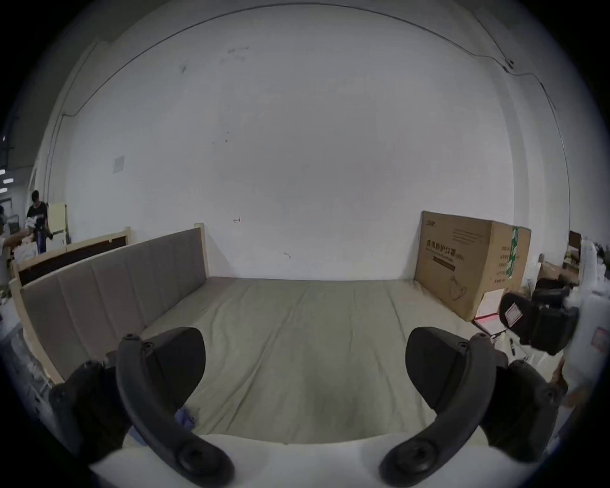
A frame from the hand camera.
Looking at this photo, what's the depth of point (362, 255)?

Estimated at 45.2 inches.

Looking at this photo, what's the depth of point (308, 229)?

Estimated at 44.1 inches.

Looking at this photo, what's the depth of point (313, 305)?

Estimated at 33.8 inches.

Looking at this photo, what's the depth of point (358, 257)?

Estimated at 45.3 inches.

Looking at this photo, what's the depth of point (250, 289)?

Estimated at 39.8 inches.

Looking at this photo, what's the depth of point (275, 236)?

Estimated at 44.7 inches.

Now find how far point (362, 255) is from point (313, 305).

Looks like 19.5 inches.

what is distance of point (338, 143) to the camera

39.3 inches, roughly.

